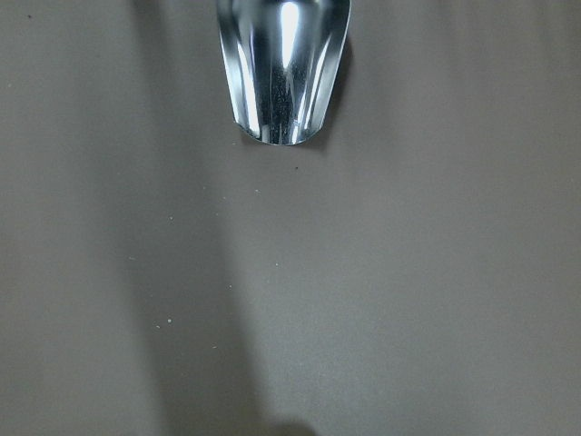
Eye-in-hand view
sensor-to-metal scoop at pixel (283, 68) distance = 12.6 inches
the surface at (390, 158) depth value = 13.7 inches
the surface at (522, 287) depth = 13.9 inches
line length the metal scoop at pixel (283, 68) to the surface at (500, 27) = 7.1 inches
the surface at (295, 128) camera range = 13.1 inches
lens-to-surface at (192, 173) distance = 13.7 inches
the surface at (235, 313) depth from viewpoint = 14.0 inches
